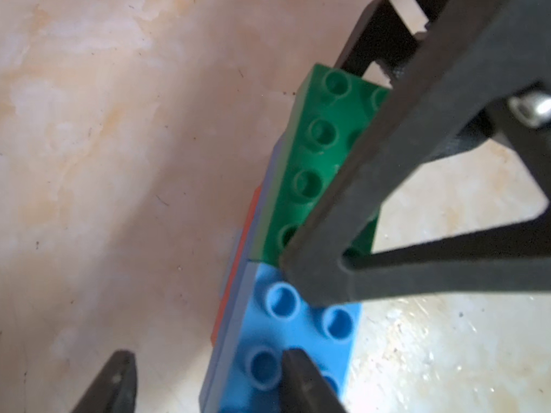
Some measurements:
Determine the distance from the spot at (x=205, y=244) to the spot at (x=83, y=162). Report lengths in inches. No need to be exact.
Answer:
3 inches.
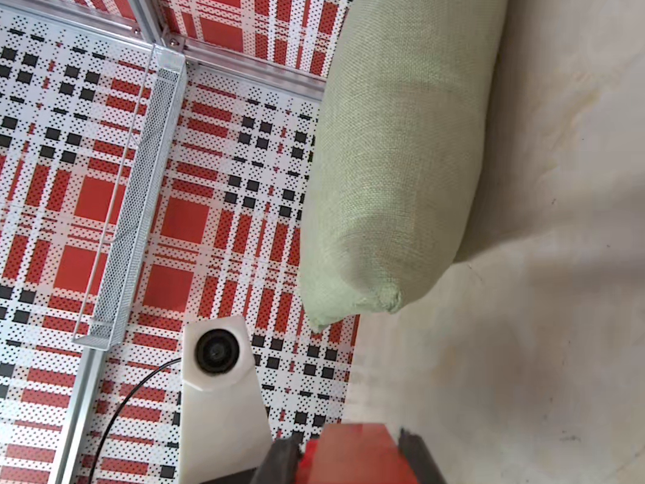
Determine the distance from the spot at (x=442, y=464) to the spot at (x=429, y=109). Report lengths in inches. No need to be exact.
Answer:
11 inches.
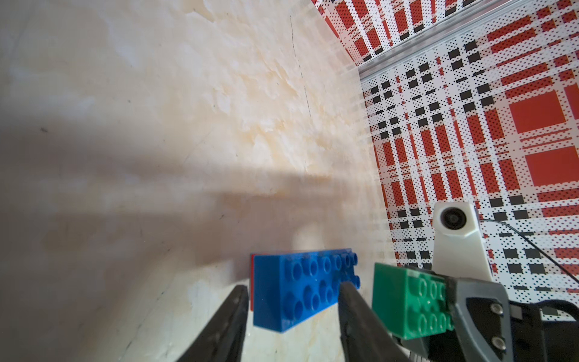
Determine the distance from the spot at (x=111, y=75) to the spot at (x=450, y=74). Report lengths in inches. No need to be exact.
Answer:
27 inches.
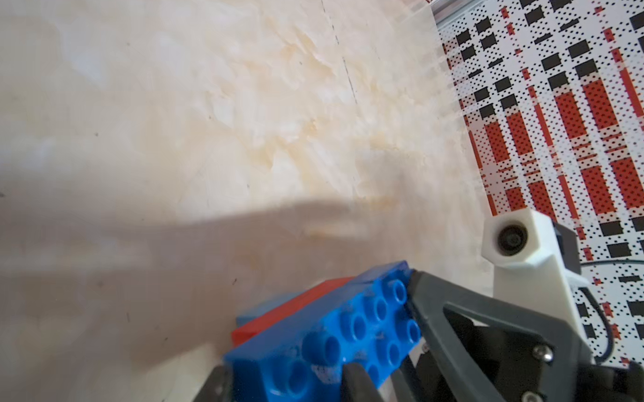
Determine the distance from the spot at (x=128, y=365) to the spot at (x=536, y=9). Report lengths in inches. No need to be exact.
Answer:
28 inches.
